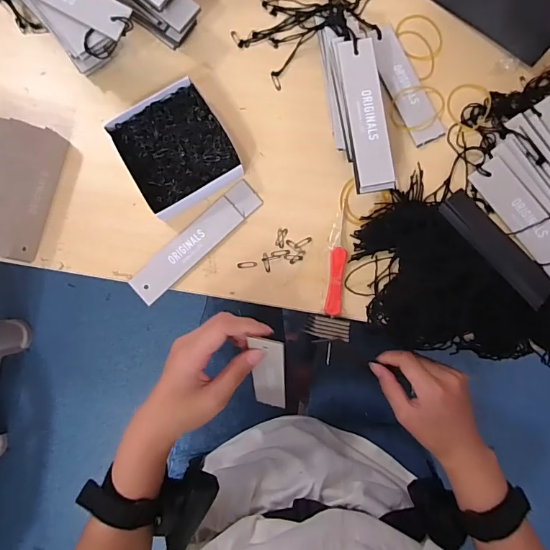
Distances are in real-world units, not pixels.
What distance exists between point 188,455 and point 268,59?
49.5 centimetres

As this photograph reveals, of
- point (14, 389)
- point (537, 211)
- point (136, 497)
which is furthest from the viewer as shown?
point (14, 389)

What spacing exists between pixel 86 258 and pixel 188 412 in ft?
0.617

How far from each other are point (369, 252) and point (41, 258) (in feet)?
1.073

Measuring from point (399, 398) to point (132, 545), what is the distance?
0.283m

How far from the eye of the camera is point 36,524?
1.103 metres

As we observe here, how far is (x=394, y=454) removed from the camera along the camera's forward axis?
523 mm

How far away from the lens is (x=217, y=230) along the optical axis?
0.397 metres

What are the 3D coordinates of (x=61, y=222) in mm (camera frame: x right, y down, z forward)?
(-215, -53, 405)

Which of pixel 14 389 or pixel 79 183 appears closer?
pixel 79 183

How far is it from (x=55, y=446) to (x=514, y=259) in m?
1.234

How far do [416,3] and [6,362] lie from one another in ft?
4.225

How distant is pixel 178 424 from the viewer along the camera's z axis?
0.337m

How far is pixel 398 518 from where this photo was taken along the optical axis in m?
0.423

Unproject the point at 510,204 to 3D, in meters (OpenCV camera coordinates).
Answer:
(0.225, -0.067, 0.383)

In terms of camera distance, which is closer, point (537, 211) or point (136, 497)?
point (136, 497)

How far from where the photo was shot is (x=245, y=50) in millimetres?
413

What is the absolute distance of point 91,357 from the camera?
117.6 centimetres

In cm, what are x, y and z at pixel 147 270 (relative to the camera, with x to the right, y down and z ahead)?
(-12.5, -0.5, 39.6)

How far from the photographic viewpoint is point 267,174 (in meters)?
0.404

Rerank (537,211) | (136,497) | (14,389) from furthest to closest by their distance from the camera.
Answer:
1. (14,389)
2. (537,211)
3. (136,497)

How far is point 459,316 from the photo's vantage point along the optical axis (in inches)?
14.07

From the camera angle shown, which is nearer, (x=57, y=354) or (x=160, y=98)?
(x=160, y=98)
